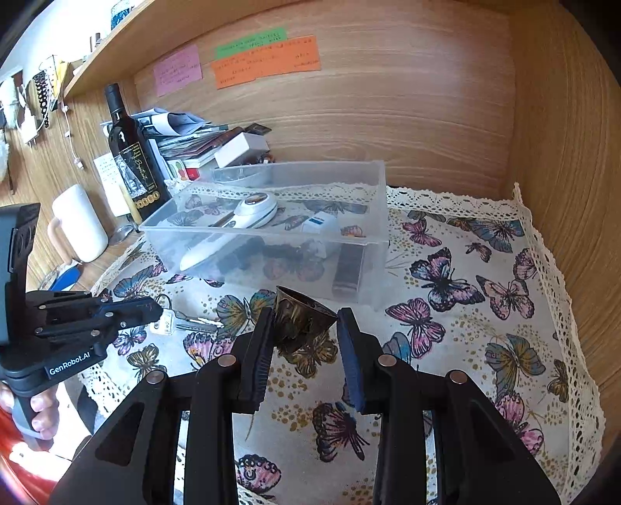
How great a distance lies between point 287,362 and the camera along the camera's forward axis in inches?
6.87

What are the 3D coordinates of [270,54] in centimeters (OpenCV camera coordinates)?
(-5.8, -34.2, 29.1)

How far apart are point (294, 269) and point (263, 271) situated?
32 millimetres

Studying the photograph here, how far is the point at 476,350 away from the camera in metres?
0.14

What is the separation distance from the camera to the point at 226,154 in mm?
371

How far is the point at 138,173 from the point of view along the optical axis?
0.32m

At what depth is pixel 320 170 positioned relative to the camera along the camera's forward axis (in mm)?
303

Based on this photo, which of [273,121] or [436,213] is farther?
[273,121]

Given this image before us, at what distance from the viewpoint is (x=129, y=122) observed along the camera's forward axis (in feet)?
0.91

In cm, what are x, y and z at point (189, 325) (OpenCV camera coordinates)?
(-11.4, 6.7, 20.9)

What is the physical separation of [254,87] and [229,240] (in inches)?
12.88

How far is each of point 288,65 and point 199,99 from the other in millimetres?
210

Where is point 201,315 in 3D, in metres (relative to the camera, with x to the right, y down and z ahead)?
(-0.103, 0.057, 0.218)

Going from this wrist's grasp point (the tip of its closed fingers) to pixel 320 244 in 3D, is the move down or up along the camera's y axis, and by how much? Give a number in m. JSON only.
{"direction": "up", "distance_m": 0.046}

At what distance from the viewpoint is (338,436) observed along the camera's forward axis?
124 mm

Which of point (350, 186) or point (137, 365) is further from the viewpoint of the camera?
point (350, 186)

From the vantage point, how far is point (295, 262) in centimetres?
19.2

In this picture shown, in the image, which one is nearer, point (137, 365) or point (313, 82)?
point (137, 365)

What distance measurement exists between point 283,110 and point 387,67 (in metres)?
0.19

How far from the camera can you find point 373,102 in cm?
30.6

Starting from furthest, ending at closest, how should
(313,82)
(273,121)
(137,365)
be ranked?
(273,121) → (313,82) → (137,365)

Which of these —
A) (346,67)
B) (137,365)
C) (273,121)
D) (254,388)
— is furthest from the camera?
(273,121)

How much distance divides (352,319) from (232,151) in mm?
363

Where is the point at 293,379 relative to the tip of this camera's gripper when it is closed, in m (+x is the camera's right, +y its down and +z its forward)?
(-0.010, 0.054, 0.033)

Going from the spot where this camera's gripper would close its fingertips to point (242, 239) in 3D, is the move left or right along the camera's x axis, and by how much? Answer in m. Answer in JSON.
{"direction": "left", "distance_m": 0.052}

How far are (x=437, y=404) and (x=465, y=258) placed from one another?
0.21 m

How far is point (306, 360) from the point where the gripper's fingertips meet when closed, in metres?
0.06
